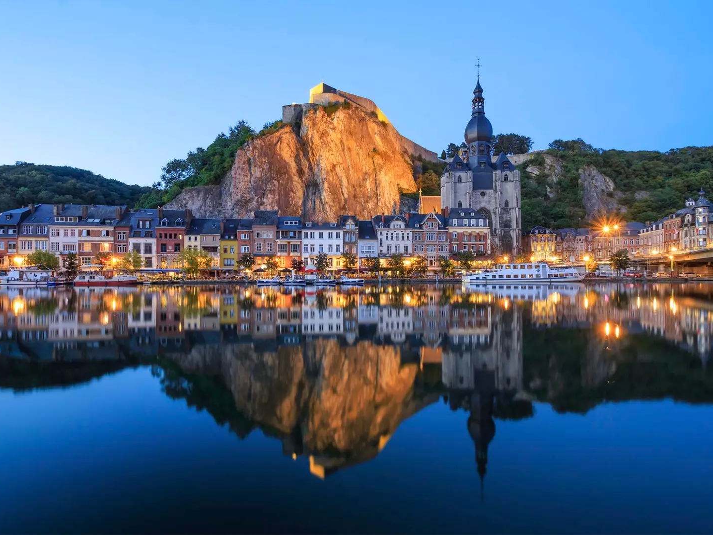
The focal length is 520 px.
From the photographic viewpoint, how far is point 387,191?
79.0 m

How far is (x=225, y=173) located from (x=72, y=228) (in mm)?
22301

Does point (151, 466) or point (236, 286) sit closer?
point (151, 466)

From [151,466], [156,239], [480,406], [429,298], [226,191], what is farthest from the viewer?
[226,191]

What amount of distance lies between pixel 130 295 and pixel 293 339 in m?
23.5

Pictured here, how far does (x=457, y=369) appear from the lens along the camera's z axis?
35.7 ft

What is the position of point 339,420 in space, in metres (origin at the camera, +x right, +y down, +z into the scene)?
(-0.24, 2.22, 7.50)

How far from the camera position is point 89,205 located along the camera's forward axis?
62.7 meters

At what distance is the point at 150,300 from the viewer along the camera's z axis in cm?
2922

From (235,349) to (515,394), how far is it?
718 cm

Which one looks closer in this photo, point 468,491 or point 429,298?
point 468,491

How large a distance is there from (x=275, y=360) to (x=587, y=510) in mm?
7649

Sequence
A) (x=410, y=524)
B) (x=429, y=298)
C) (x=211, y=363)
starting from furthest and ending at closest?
(x=429, y=298) → (x=211, y=363) → (x=410, y=524)

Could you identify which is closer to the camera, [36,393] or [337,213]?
[36,393]

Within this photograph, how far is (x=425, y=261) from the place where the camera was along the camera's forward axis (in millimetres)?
63337

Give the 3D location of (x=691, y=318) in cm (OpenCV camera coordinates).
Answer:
(1283, 196, 2014)

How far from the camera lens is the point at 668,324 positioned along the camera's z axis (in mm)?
18260

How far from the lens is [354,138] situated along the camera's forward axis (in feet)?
255

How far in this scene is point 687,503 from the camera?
205 inches

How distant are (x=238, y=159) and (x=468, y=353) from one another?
64.8m

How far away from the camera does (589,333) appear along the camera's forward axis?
15942 mm

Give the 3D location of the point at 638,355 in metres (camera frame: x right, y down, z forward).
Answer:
(6.63, 2.08, 12.34)

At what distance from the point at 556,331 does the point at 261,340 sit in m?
9.08
